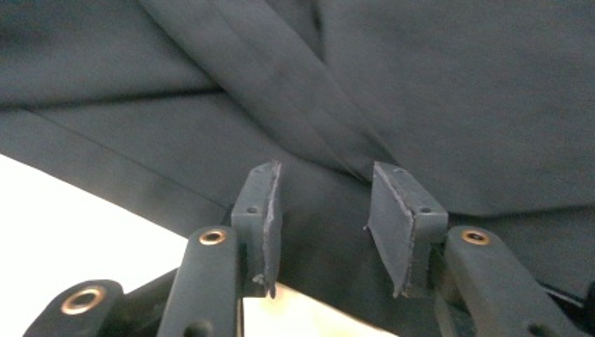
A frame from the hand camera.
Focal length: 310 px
What distance is point (449, 166) from the camera at?
[a] 45.8 cm
[b] 7.7 cm
[c] 14.0 cm
[d] 25.3 cm
Answer:
c
What's the as-the-crow-flies distance from point (449, 166) to point (479, 221)?
Answer:
2.7 cm
For this image, is the camera closer to point (268, 197) or not, when compared with point (496, 124)?
[a] No
[b] Yes
Answer:
b
